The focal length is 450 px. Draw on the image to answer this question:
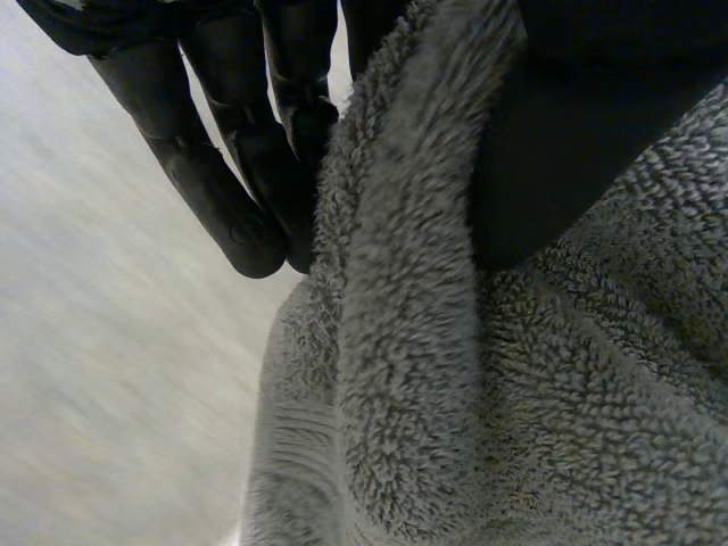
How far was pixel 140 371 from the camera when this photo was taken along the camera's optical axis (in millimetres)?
497

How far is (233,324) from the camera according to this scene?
1.781 ft

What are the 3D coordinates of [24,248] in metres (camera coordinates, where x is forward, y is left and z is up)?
(0.461, 0.355, 0.030)

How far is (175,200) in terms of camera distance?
1.728ft

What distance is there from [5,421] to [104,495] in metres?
0.124

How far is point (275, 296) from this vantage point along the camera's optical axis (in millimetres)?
568

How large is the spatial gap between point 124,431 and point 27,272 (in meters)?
0.197

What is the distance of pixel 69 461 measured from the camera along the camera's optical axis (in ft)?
1.521

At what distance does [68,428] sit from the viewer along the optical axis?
0.465 metres

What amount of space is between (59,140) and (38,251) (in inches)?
4.89

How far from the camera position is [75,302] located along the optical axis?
476mm

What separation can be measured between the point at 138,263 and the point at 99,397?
15.1cm

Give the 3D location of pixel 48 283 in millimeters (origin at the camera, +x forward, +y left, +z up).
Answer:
(467, 335, -7)

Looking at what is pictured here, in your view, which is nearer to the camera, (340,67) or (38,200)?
(38,200)

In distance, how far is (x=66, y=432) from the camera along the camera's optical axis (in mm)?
464

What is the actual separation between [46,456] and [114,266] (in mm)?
206

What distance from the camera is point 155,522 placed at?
1.609ft

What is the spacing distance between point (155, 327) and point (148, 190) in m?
0.158

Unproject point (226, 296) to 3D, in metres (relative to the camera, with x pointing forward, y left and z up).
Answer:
(0.542, 0.168, -0.024)
